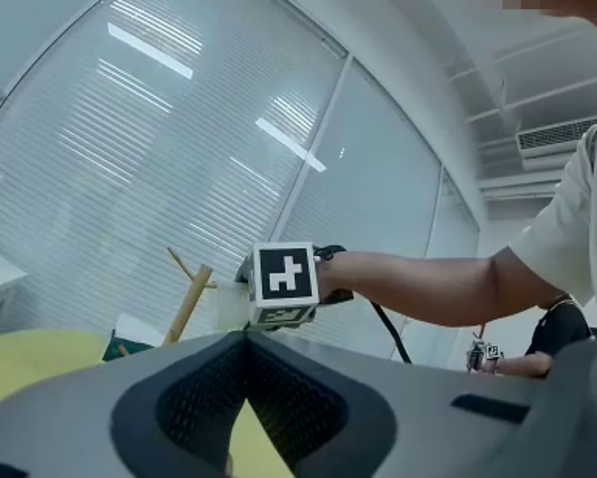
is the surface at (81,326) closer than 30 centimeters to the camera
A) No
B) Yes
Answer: A
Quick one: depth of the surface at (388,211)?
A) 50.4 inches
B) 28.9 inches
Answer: A
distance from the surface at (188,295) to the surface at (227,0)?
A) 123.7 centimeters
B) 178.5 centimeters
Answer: A
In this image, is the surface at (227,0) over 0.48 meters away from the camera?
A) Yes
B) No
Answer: A
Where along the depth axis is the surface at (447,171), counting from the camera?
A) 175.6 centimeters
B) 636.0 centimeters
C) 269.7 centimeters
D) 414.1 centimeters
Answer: A
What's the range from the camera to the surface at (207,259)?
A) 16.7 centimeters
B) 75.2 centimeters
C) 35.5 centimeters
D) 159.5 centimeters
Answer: B
